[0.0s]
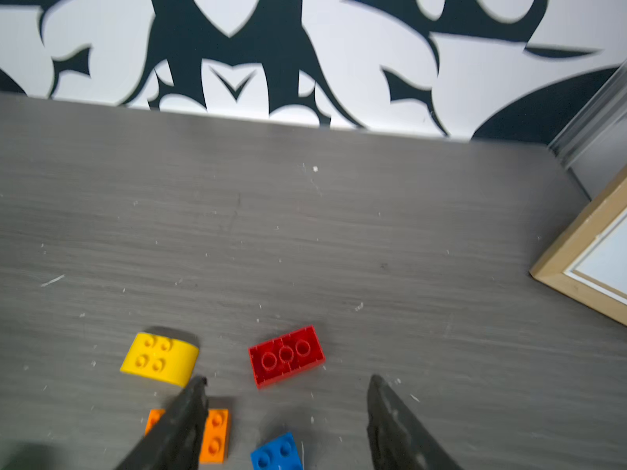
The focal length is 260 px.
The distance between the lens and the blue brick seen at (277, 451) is 185 mm.
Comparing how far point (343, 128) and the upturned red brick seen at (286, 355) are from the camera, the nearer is the upturned red brick seen at (286, 355).
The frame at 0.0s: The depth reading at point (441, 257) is 325 mm.
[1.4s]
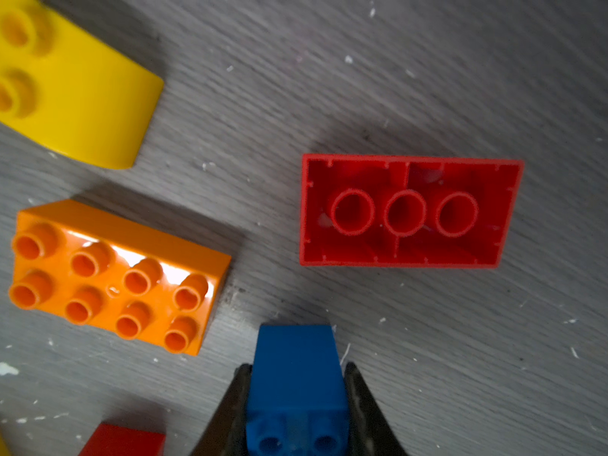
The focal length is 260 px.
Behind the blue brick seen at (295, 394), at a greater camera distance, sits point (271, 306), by 26 mm.
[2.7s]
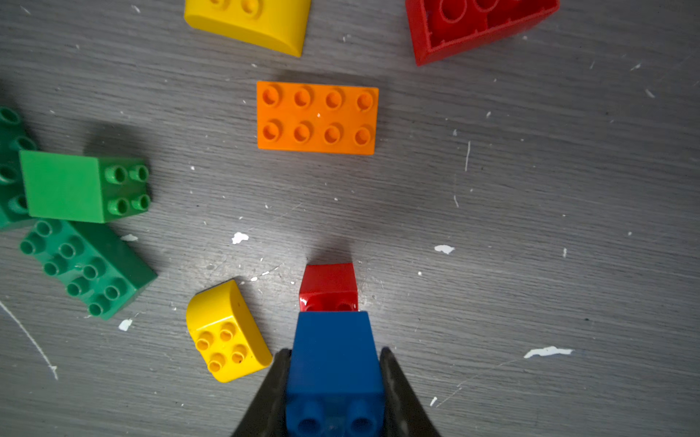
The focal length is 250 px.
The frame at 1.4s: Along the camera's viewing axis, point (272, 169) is 92 mm out.
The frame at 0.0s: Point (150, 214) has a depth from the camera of 324 mm.
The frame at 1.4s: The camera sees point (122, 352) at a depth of 109 mm.
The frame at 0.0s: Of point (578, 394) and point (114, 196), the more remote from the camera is point (114, 196).
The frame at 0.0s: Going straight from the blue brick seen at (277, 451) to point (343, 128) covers 446 mm.
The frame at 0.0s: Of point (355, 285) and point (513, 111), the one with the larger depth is point (513, 111).
